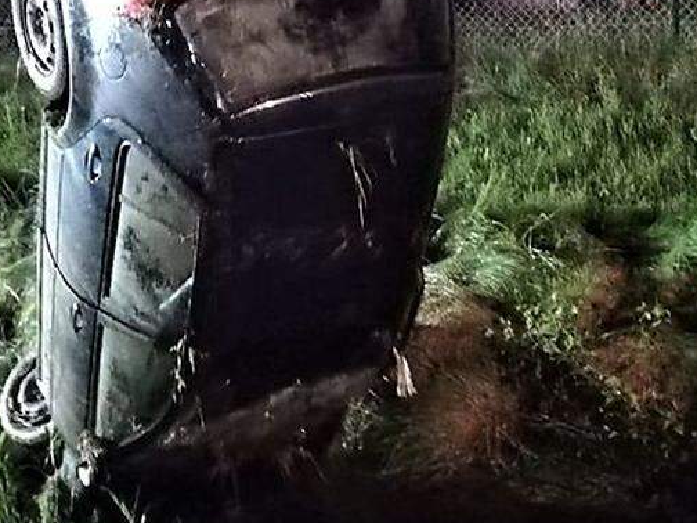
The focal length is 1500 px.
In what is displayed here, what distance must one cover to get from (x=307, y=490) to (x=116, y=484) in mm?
754

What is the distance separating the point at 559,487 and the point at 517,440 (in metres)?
0.28

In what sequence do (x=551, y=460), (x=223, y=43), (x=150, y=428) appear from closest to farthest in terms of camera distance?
1. (x=223, y=43)
2. (x=150, y=428)
3. (x=551, y=460)

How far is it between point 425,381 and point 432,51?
1.88 m

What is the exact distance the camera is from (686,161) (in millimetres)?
6803

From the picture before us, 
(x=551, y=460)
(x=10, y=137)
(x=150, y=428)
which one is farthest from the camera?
(x=10, y=137)

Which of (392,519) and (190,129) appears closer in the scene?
(190,129)

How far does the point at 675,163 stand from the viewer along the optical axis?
6.78 metres

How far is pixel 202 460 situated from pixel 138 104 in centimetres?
135

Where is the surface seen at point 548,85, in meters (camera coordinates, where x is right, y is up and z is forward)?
(1.04, 0.92, 7.81)

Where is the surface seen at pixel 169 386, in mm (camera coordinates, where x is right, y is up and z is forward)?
(-520, -363, 4342)

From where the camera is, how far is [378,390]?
5224 millimetres

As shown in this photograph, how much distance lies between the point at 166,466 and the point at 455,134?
10.4 ft

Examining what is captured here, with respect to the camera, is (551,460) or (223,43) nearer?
(223,43)

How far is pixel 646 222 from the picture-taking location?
21.0 ft

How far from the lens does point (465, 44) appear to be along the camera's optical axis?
8746 millimetres

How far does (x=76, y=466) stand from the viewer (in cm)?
475

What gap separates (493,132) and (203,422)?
325cm

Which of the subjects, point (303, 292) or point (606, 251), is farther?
point (606, 251)

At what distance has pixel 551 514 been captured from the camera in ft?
17.0

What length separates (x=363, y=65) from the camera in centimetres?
391

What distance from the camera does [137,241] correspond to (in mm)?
4087

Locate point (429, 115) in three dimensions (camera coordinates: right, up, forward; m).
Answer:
(0.22, 0.40, 4.14)
